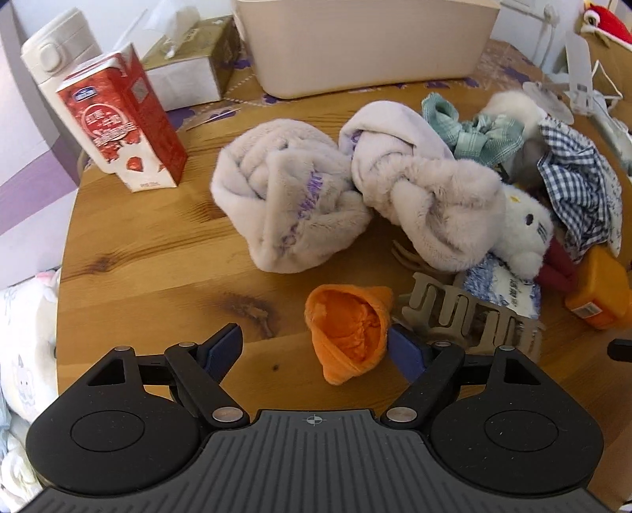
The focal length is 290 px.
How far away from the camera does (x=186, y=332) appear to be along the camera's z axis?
6.55 inches

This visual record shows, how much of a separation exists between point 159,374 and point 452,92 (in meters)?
0.331

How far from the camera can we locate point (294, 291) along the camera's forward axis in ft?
0.573

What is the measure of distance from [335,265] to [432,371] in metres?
0.109

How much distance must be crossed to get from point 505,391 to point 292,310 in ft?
0.415

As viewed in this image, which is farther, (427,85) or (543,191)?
(427,85)

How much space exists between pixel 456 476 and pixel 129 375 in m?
0.089

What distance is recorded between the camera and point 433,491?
37 millimetres

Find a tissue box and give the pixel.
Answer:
(190, 67)

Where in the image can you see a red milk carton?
(123, 122)

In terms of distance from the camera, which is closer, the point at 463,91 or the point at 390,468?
the point at 390,468

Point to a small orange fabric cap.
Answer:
[348, 332]

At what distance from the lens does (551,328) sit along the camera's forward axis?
0.142 meters

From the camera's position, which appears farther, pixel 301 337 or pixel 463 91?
pixel 463 91

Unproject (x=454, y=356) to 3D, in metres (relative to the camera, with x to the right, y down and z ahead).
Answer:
(0.046, 0.031, 0.088)

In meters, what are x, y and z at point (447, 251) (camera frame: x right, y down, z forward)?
(0.063, -0.006, 0.133)

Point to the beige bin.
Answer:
[363, 47]

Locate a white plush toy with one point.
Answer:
[521, 225]

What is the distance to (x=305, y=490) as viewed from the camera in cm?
4.0

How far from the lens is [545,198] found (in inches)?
6.89

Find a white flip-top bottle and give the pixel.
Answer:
[51,59]

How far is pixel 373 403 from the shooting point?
146mm

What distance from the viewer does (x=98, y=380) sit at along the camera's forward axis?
69 millimetres
